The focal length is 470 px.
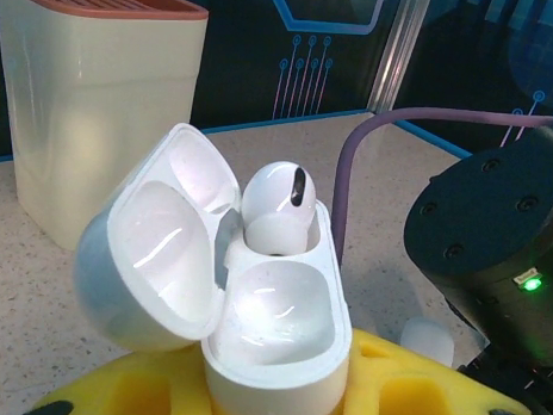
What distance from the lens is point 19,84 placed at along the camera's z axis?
35.2 cm

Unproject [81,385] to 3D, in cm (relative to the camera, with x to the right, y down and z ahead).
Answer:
(-2.8, 2.6, 6.7)

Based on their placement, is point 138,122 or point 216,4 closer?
point 138,122

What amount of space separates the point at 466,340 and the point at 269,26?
1.660 ft

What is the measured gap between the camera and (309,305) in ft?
0.241

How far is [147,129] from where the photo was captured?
37.2cm

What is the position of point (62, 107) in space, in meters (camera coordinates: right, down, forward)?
(-0.152, -0.071, 0.324)

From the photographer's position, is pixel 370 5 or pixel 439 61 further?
pixel 439 61

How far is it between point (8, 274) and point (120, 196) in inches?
13.89

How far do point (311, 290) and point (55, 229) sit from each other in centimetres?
36.8

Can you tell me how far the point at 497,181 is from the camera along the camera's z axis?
162 mm

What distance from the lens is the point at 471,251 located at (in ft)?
0.495

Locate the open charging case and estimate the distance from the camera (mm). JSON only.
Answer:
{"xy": [279, 319], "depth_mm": 72}

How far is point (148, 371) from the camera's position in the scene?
0.232 ft

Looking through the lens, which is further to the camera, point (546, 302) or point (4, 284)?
point (4, 284)

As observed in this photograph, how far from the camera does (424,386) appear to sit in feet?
0.227

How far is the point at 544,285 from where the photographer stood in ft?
0.471

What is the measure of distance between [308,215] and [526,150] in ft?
0.357
